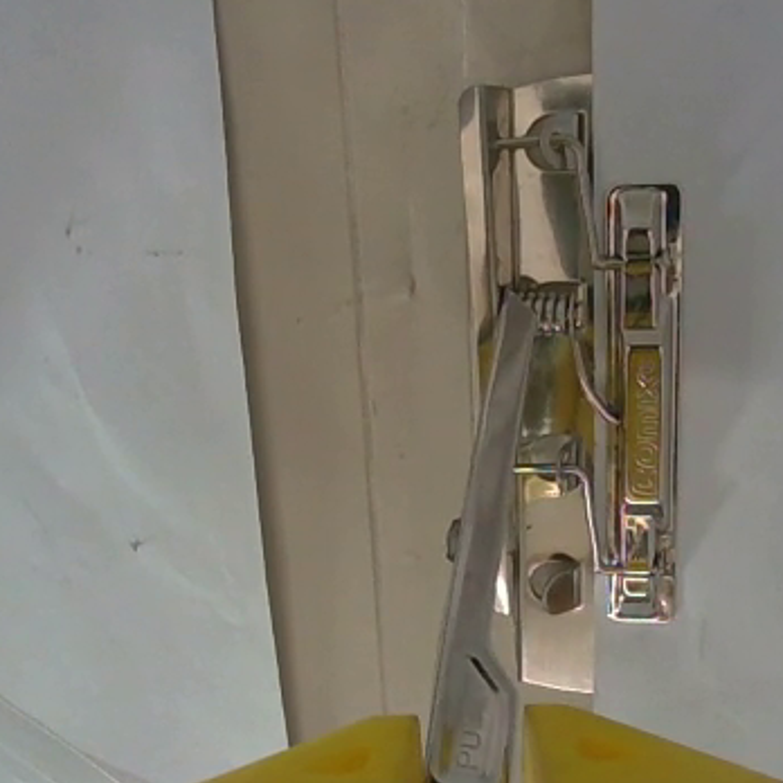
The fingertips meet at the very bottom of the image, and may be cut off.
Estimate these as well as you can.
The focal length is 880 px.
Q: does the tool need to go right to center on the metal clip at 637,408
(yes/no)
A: yes
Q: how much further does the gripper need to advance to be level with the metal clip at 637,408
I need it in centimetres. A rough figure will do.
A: 6 cm
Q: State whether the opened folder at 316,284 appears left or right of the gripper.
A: left
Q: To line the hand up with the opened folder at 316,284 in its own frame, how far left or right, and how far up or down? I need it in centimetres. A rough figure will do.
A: 3 cm left, then 3 cm up
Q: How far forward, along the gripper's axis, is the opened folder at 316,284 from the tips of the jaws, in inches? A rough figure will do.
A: 3 in
